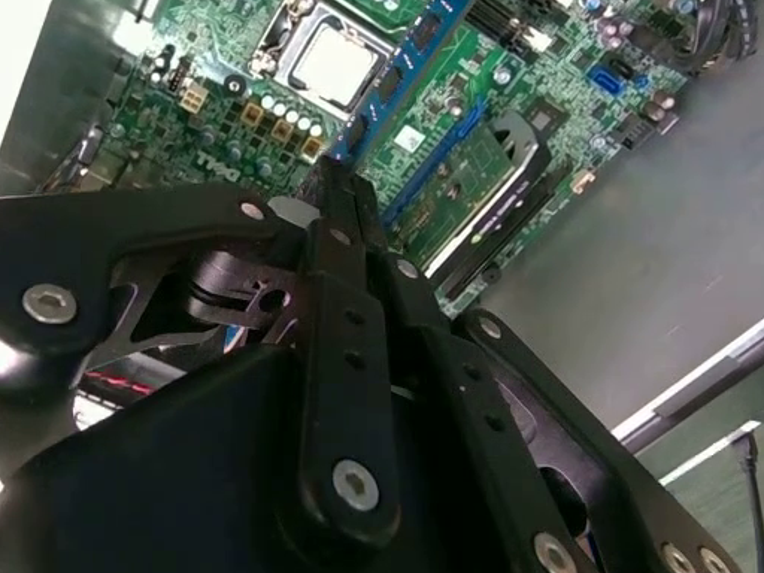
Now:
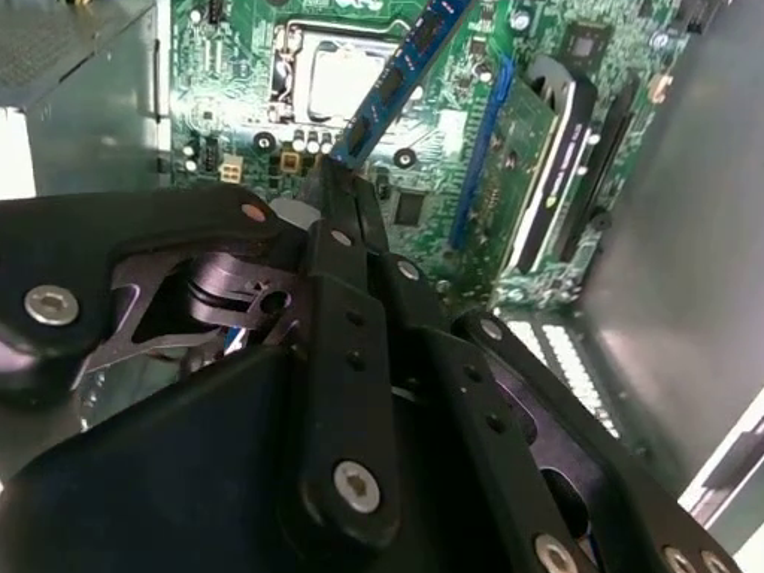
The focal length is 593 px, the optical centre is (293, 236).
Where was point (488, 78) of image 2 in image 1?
[457, 113]
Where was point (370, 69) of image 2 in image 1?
[364, 60]
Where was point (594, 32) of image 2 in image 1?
[554, 112]
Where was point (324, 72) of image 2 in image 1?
[321, 45]
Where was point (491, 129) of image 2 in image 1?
[441, 159]
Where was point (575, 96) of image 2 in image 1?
[533, 156]
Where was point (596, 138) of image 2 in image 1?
[519, 202]
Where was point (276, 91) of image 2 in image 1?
[268, 43]
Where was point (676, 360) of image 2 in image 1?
hidden
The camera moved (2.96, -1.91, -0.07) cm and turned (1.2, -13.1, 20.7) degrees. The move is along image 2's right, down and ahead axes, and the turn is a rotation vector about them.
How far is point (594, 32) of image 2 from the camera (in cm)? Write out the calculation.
Match in image 1: (554, 112)
Lens distortion: small
Corrected for the turn = (554, 112) rotated by (-1.2, 13.1, -20.7) degrees = (661, -11)
Parallax in x = 661 - 594 = 67 px
Pixels from centre = 661 - 293 = 368 px
Depth = (focal length · move right - pixels from centre · move ahead) / parallax = (593 · 2.96 - 368 · (-0.07)) / 67 = (1755.28 - (-25.76)) / 67 = 1781.04 / 67 = 26.6 cm
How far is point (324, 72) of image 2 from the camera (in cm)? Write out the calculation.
Match in image 1: (321, 45)
Lens distortion: small
Corrected for the turn = (321, 45) rotated by (-1.2, 13.1, -20.7) degrees = (387, 32)
Parallax in x = 387 - 324 = 63 px
Pixels from centre = 387 - 293 = 94 px
Depth = (focal length · move right - pixels from centre · move ahead) / parallax = (593 · 2.96 - 94 · (-0.07)) / 63 = (1755.28 - (-6.58)) / 63 = 1761.86 / 63 = 28.0 cm
